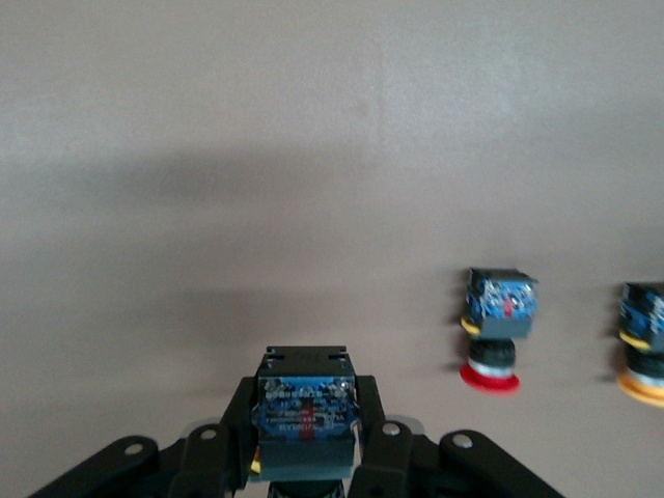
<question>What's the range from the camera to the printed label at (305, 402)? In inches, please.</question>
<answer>5.3 inches</answer>
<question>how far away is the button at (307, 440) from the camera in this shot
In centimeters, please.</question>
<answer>13.5 centimeters</answer>
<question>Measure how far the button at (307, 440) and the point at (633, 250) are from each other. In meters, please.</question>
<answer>0.256 meters</answer>
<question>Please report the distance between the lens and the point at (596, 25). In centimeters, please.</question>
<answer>22.9 centimeters</answer>
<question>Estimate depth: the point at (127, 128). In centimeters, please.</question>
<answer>23.7 centimeters</answer>
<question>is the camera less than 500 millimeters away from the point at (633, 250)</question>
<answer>yep</answer>
